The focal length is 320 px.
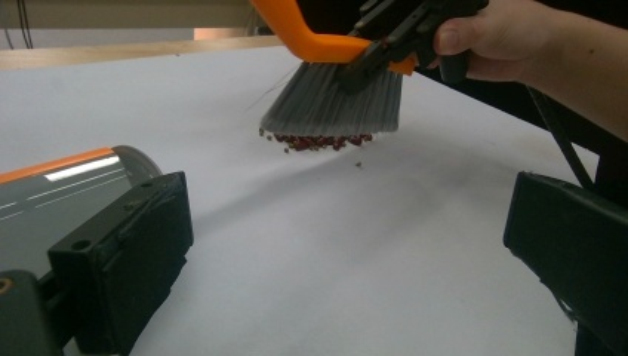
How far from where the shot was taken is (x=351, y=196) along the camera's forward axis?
27.7cm

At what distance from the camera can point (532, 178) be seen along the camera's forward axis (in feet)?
0.256

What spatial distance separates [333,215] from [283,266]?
6.5cm

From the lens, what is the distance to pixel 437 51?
0.234 meters

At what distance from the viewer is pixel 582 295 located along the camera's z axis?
0.066 meters

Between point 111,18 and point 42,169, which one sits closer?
point 42,169

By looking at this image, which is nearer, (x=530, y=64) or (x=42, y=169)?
(x=42, y=169)

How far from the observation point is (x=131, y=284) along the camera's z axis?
6.5 centimetres

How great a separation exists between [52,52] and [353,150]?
0.387m

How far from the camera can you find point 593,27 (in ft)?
0.859

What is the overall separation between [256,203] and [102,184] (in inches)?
4.16

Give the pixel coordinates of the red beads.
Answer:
(317, 140)

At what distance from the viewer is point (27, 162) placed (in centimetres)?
22.4

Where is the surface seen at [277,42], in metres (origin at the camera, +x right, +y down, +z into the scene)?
(-0.071, -0.264, 0.625)

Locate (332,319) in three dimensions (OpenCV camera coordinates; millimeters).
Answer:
(11, 81, 185)

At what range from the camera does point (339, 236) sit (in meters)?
0.237

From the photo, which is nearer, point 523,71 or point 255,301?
point 255,301

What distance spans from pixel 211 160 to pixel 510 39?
0.262 meters
